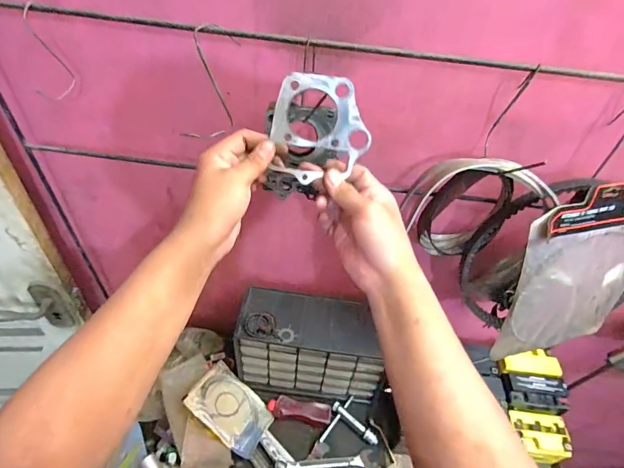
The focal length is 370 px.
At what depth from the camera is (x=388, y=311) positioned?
13.88 inches

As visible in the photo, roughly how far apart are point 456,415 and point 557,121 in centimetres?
40.9

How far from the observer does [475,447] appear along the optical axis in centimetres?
29.6

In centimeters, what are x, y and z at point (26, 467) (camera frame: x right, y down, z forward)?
(-20.5, 16.8, 26.3)

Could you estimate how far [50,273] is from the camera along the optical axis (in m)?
0.70

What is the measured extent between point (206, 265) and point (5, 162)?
436 mm

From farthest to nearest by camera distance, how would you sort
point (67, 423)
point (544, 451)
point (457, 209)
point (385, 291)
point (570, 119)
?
point (544, 451) > point (457, 209) > point (570, 119) > point (385, 291) > point (67, 423)

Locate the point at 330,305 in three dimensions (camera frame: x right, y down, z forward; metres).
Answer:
(0.038, 0.146, 0.759)

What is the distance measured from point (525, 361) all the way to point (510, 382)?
0.185 feet

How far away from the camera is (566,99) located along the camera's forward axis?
0.48 metres

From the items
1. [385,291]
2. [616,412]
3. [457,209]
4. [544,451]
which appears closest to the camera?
[385,291]

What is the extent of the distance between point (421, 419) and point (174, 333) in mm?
232

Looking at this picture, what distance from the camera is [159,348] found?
1.079ft

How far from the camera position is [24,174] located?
1.929 ft

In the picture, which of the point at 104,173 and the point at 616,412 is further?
the point at 616,412

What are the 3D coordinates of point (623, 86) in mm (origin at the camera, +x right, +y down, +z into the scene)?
(381, -181, 466)

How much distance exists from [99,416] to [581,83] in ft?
2.04

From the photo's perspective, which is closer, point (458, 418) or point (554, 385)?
point (458, 418)

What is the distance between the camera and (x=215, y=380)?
0.75 m

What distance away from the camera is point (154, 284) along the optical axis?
0.32 metres

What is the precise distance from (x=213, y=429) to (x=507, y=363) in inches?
23.93

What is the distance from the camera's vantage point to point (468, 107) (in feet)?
1.65

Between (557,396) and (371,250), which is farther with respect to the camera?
(557,396)
